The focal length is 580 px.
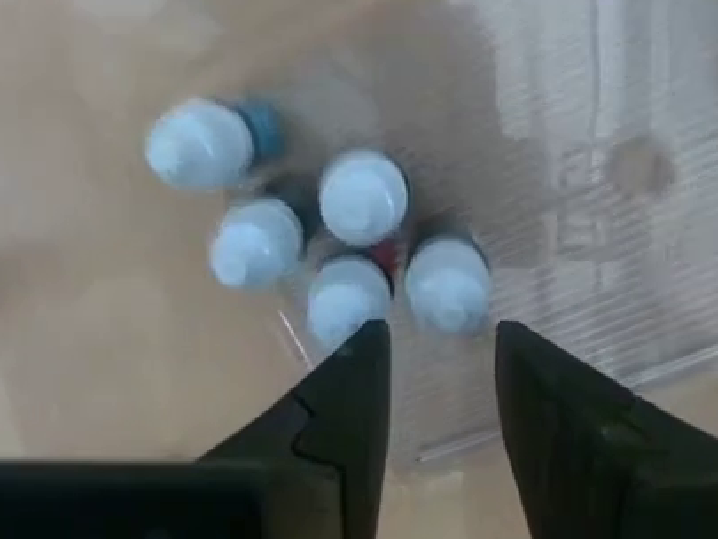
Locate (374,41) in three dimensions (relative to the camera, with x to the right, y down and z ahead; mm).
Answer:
(4, -55, 137)

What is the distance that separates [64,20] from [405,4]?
0.08 m

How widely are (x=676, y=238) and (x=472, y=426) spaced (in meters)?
0.08

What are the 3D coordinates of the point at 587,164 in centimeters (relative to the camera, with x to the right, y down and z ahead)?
(5.7, -2.6, 14.0)

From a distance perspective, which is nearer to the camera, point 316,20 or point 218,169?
point 218,169

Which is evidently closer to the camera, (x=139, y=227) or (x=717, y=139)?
(x=717, y=139)

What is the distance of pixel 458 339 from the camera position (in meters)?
0.16

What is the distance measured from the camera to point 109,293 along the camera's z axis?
0.538ft

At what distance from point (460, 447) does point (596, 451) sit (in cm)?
10.8

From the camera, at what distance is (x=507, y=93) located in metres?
0.14

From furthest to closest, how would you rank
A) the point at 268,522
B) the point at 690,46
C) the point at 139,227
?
1. the point at 139,227
2. the point at 690,46
3. the point at 268,522

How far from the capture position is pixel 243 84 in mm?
143

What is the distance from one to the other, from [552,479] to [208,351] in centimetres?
11.3

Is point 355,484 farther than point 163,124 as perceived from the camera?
No

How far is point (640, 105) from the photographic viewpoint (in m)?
0.14

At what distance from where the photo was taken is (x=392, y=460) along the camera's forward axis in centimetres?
17.1

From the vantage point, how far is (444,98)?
13.9cm

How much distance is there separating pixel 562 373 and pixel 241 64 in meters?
0.11

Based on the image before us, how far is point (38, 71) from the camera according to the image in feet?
0.48

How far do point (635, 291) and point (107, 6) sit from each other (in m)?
0.15

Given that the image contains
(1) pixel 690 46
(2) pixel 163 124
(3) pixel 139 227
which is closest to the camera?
(2) pixel 163 124

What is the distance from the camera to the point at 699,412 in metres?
0.16

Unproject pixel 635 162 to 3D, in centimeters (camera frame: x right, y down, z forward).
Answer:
(6.9, -2.7, 13.9)
